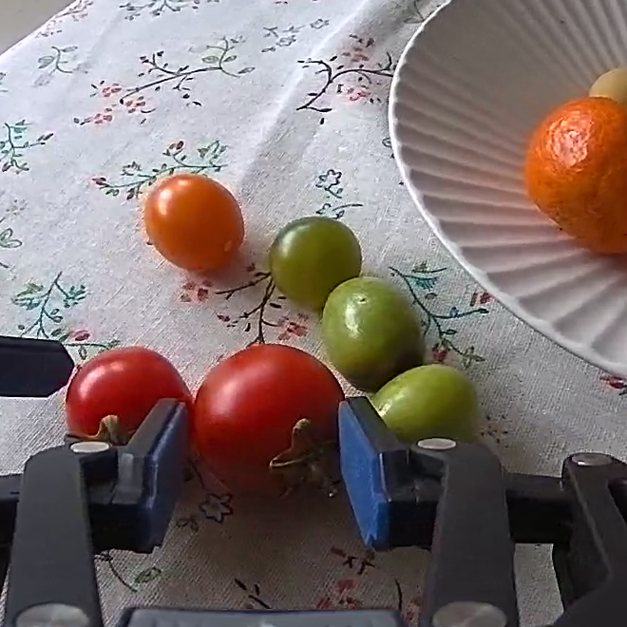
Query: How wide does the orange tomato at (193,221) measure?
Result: I'd estimate 3.7 centimetres.
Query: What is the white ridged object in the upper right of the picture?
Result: A plate
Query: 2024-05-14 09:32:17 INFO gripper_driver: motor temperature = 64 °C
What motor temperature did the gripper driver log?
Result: 64 °C
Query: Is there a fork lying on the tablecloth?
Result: No, there is no fork to be seen on the tablecloth.
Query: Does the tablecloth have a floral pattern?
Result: Yes, it does
